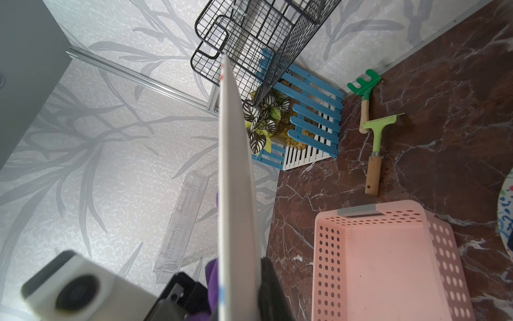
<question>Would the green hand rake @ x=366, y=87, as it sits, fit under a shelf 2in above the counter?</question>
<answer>yes</answer>
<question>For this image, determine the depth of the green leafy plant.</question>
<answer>19.3in</answer>
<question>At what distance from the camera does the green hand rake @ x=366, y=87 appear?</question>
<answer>19.1in</answer>
